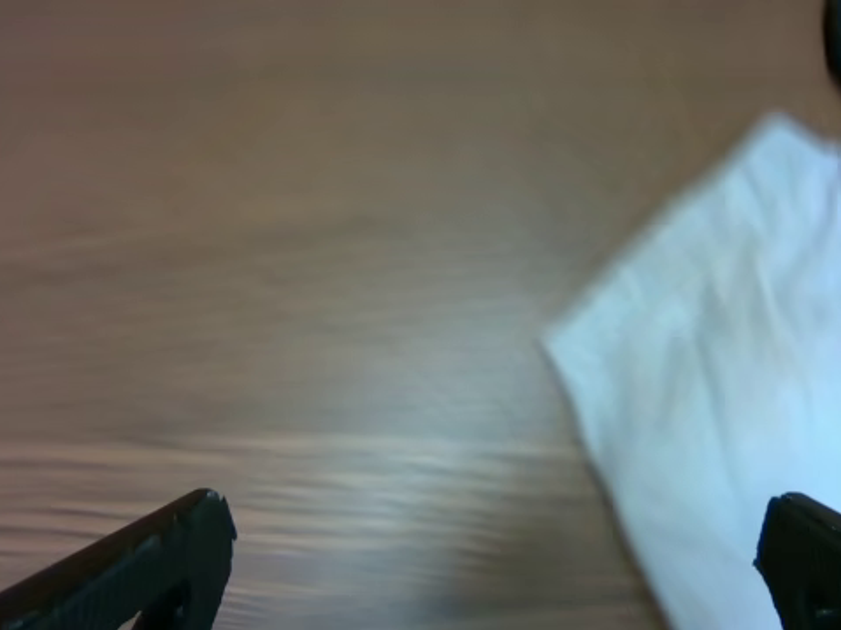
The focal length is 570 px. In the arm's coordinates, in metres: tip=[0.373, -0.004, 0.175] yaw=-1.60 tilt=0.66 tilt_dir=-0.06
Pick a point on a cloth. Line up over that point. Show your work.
Cloth: at (806, 348)
Where the gripper would land: (486, 473)
Offset right in the picture ~ 0.141 m
Offset up in the picture ~ 0.056 m
Picture right, in the arm's axes = (cos(yaw), sin(yaw)) = (cos(-1.60), sin(-1.60)) = (-0.029, -1.000)
Picture up, in the arm's axes = (-sin(yaw), cos(yaw)) = (1.000, -0.029)
Move = offset right * picture right + offset up * picture up = 0.141 * (-0.029, -1.000) + 0.056 * (1.000, -0.029) = (0.052, -0.143) m
Target = tip + move = (0.373, -0.004) + (0.052, -0.143) = (0.425, -0.147) m
Length of the move = sqrt(0.052**2 + (-0.143)**2) = 0.152 m
Lined up to begin with (within 0.02 m)? 0.152 >= 0.02, so no
